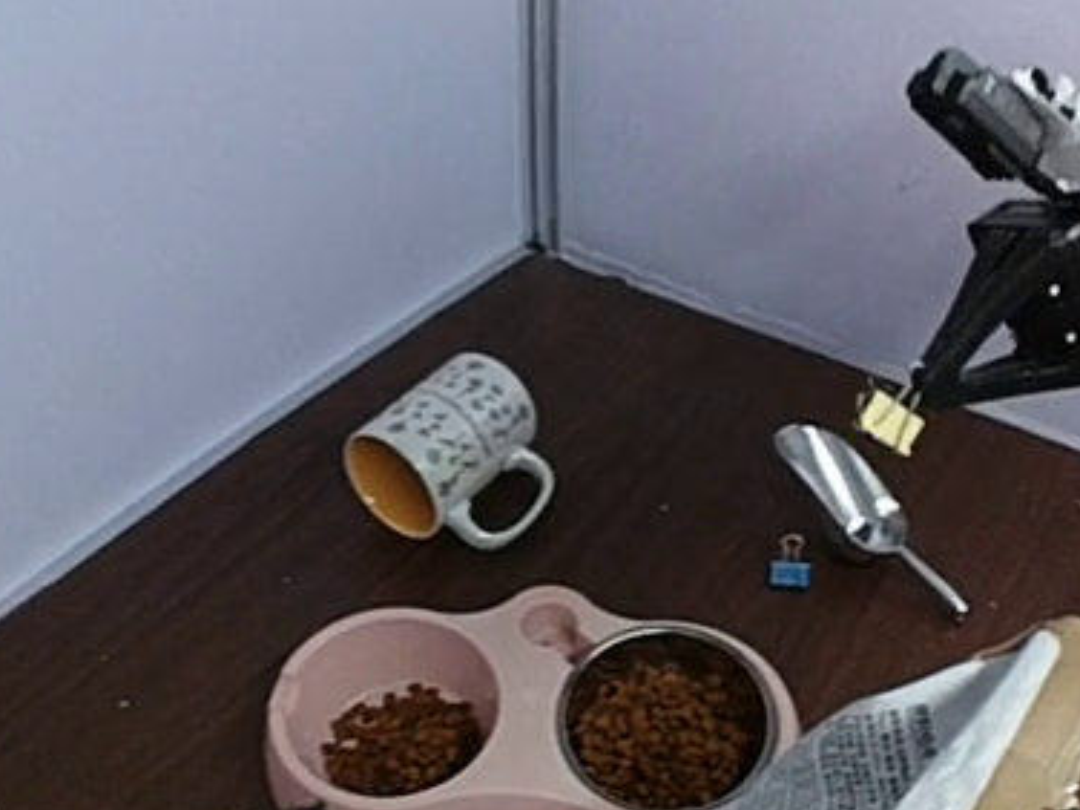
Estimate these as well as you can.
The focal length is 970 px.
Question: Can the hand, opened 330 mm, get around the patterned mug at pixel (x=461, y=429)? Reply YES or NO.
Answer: YES

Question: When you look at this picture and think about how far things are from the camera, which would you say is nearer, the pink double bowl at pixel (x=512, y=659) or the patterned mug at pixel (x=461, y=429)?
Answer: pink double bowl

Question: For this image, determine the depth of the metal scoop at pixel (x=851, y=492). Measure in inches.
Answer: 26

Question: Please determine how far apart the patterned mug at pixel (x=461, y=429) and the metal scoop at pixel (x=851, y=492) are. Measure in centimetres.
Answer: 27

